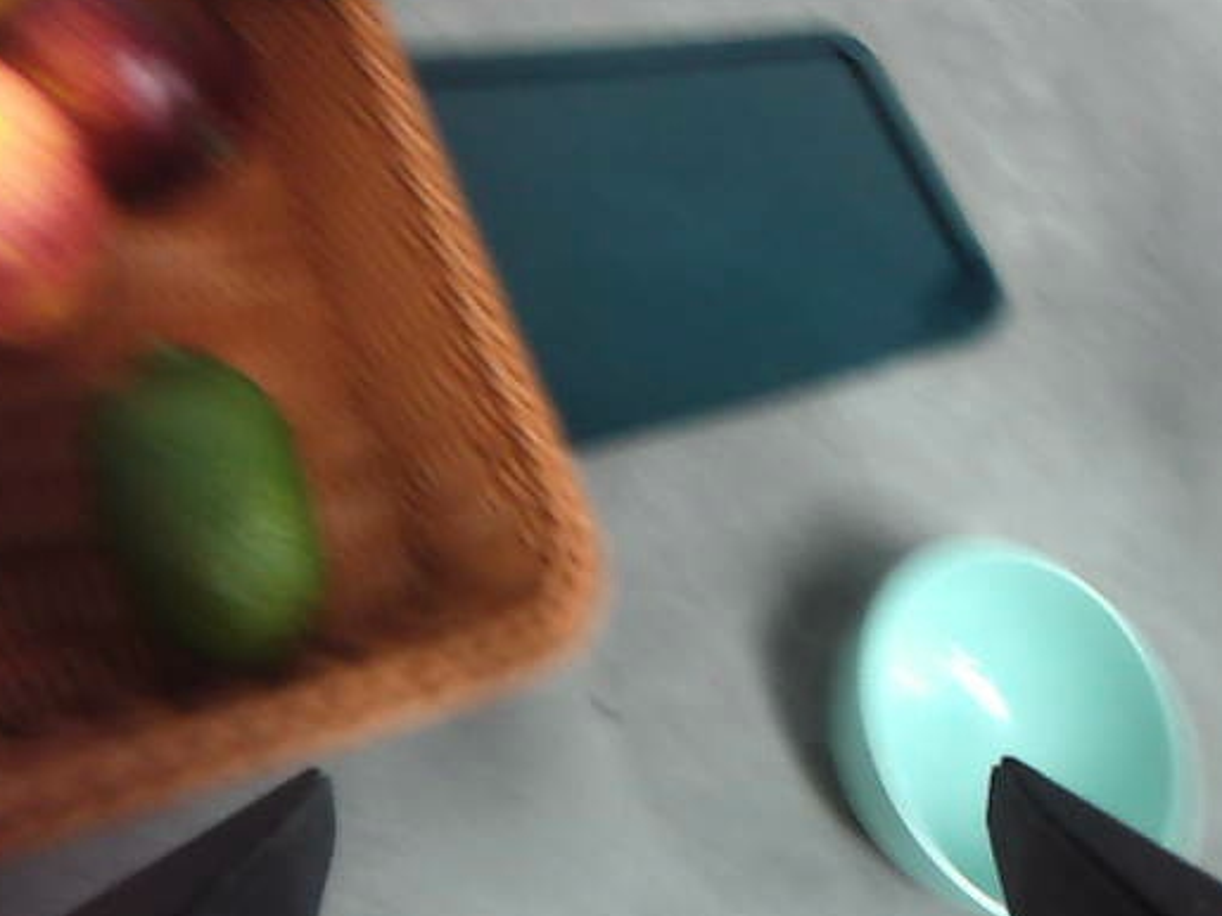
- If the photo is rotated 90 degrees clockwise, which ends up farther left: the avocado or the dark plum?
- the avocado
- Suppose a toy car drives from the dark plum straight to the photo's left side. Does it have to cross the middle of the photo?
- no
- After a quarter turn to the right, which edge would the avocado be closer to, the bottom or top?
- top
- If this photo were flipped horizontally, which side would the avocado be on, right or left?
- right
